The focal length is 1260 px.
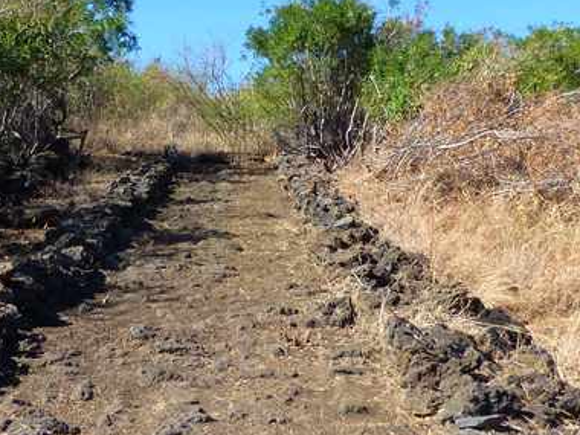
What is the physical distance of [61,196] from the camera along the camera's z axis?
16907 millimetres

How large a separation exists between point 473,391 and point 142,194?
10855mm

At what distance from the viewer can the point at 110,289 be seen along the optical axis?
8758 millimetres

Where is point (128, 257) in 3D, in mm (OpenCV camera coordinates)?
(-1352, 333, 10507)

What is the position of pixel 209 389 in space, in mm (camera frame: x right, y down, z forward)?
(-374, 804, 5852)

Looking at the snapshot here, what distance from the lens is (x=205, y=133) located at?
29.5 metres

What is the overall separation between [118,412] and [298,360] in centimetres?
130

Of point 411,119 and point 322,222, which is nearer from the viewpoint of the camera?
point 322,222

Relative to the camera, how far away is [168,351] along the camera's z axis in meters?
6.64

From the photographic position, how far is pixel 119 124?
29.4 meters

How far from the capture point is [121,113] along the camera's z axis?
2990 cm

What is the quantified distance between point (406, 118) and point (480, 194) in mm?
4371

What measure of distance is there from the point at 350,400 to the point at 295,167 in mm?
15305

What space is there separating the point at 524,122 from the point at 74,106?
45.1ft

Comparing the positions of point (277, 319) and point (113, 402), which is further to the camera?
point (277, 319)

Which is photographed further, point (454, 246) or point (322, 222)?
point (322, 222)

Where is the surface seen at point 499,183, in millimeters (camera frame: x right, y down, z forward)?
(2144, -344, 13165)

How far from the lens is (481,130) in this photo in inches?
545

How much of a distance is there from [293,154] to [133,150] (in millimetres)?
4652

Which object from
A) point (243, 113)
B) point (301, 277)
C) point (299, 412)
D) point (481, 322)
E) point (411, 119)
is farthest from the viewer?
point (243, 113)

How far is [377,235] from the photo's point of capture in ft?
37.4

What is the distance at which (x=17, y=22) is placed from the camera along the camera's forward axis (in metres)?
16.1

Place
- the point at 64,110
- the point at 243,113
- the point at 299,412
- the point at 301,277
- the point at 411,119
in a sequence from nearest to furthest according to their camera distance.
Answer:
the point at 299,412, the point at 301,277, the point at 411,119, the point at 64,110, the point at 243,113
